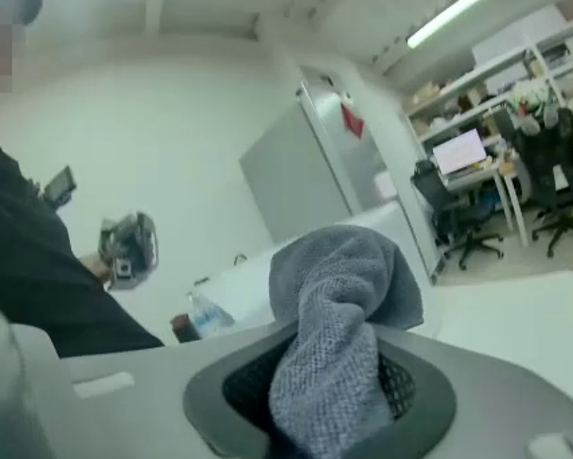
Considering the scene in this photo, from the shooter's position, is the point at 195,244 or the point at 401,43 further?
the point at 401,43

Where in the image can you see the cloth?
[330, 341]

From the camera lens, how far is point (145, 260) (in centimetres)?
37.4

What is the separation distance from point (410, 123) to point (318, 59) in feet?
5.56

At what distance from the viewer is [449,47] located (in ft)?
5.04

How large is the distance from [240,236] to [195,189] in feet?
1.11

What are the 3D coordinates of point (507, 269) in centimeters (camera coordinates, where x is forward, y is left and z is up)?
(95.6, -162.3, -33.5)

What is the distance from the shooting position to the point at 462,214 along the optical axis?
1385mm

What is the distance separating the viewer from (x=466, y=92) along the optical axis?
162.5 cm

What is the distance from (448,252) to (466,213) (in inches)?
21.26

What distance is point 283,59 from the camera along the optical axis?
1.29m

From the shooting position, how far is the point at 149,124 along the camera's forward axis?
38.57 inches

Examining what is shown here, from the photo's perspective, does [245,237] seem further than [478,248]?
No

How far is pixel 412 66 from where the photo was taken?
2.07 meters

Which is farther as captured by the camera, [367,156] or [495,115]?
[495,115]

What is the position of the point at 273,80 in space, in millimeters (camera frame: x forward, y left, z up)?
(1413, 147, 1182)

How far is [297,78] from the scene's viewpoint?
1.25m

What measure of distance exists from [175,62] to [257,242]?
1.33m
